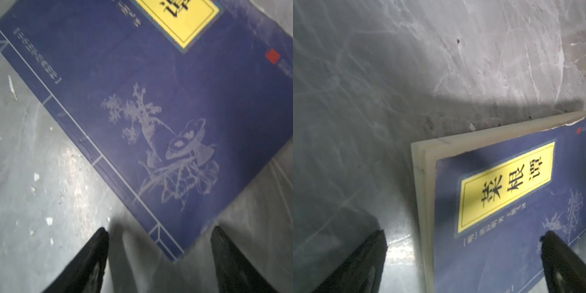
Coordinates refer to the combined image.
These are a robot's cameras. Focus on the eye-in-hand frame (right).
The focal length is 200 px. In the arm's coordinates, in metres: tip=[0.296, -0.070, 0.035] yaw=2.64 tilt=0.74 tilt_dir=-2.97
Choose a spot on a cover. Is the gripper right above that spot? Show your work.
Cover: at (499, 211)
Where the gripper would land: (453, 236)
Offset right in the picture ≈ 0.037 m
Offset up in the picture ≈ 0.002 m
Picture right, in the arm's axes = (cos(yaw), sin(yaw)) = (cos(2.64), sin(2.64)) = (-0.877, 0.481)
Picture up, in the arm's axes = (-sin(yaw), cos(yaw)) = (-0.481, -0.877)
Move = offset right × picture right + offset up × picture up = 0.037 × (-0.877, 0.481) + 0.002 × (-0.481, -0.877) = (-0.033, 0.016) m
Target = tip + move = (0.296, -0.070) + (-0.033, 0.016) = (0.263, -0.054) m
Distance to move = √((-0.033)² + 0.016²) = 0.037 m
Lined up (within 0.02 m)? 0.037 ≥ 0.02, so no
